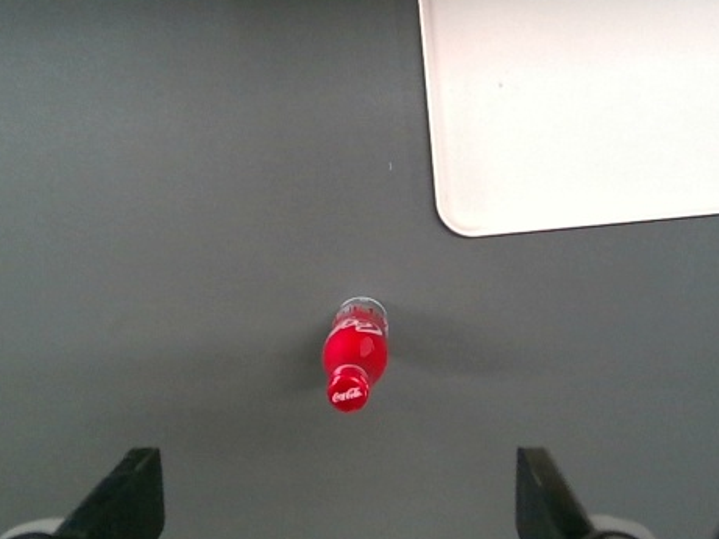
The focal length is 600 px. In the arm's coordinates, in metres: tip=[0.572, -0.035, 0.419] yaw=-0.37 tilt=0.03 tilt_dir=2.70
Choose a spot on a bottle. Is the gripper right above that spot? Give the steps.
Bottle: pixel (354, 352)
Spot straight below the gripper: (374, 250)
Offset right in the picture ≈ -0.012 m
Offset up in the picture ≈ -0.059 m
Picture right, in the arm's axes = (cos(yaw), sin(yaw)) = (cos(-0.37), sin(-0.37)) = (0.932, -0.362)
Picture up, in the arm's axes = (-sin(yaw), cos(yaw)) = (0.362, 0.932)
Move = offset right × picture right + offset up × picture up = -0.012 × (0.932, -0.362) + (-0.059) × (0.362, 0.932) = (-0.033, -0.051) m
Goal = tip + move = (0.572, -0.035) + (-0.033, -0.051) = (0.539, -0.086) m
Distance to move = √((-0.033)² + (-0.051)²) = 0.061 m
Lined up (within 0.02 m)? 0.061 ≥ 0.02, so no
